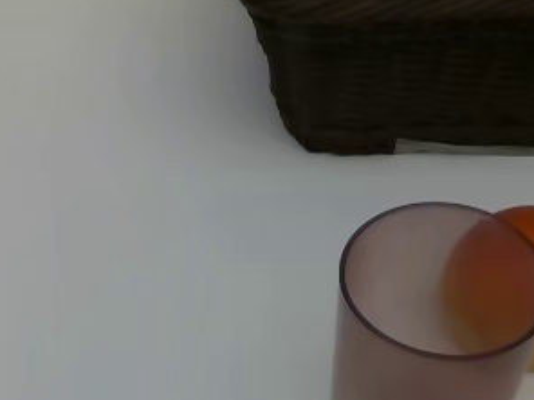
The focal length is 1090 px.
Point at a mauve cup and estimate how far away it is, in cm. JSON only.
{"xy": [446, 289], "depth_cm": 40.6}
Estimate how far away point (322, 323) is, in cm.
47.8
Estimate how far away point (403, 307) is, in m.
0.411
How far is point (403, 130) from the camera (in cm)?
51.6
